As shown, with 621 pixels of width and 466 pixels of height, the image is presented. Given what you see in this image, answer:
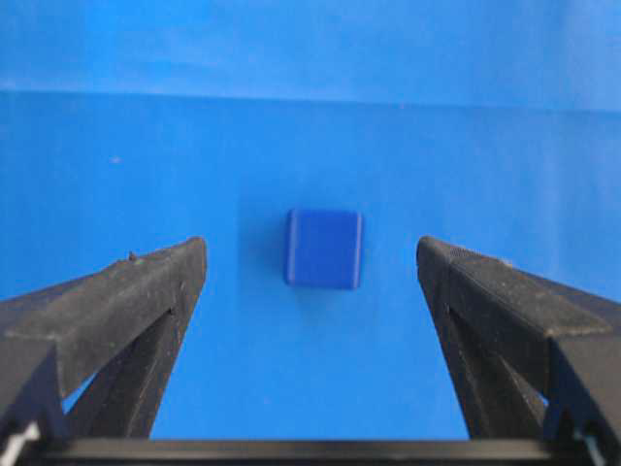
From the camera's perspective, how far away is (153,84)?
0.355 m

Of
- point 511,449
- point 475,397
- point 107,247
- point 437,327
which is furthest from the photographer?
point 107,247

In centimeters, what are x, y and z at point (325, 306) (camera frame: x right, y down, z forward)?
(1.5, 4.4, 35.4)

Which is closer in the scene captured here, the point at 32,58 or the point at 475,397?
the point at 475,397

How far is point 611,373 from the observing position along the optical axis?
8.7 centimetres

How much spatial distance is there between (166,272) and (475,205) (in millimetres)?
256

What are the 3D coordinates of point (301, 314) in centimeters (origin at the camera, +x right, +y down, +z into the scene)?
(0.1, 4.9, 35.4)

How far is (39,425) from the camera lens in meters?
0.088

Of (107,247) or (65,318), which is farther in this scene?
(107,247)

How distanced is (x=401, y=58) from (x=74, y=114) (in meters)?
0.191

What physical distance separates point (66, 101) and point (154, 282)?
26.2 cm

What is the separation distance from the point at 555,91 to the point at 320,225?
16.2 centimetres

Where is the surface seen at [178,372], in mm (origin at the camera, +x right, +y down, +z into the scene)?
(-69, 82, 352)

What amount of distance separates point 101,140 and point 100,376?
246 mm

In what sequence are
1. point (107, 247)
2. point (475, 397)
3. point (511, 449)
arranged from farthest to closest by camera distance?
1. point (107, 247)
2. point (475, 397)
3. point (511, 449)

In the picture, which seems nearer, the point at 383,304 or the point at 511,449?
the point at 511,449

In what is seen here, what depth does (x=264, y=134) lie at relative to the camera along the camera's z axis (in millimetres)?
355

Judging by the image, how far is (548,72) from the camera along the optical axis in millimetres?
356

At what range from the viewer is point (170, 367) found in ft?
0.470

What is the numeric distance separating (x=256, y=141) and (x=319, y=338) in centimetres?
11.9

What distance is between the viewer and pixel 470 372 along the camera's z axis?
0.130m

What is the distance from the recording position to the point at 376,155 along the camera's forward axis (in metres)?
0.356

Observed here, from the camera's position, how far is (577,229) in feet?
1.165
